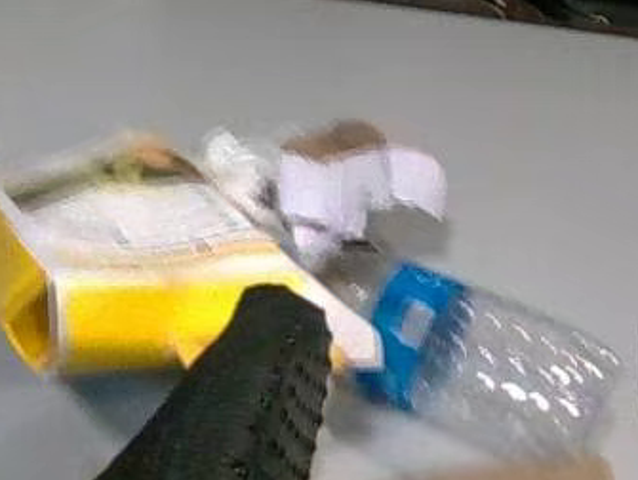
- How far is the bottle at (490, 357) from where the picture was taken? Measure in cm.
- About 26.8 cm
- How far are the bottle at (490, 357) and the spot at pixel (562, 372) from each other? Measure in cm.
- About 2.6 cm
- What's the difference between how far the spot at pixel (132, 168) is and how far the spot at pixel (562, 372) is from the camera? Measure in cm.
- About 5.2 cm
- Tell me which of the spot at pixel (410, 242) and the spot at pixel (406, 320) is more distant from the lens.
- The spot at pixel (410, 242)
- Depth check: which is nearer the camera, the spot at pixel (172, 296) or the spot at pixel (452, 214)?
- The spot at pixel (172, 296)
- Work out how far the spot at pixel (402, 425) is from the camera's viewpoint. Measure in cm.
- About 28.1 cm
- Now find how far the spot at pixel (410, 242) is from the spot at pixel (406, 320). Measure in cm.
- About 12.7 cm
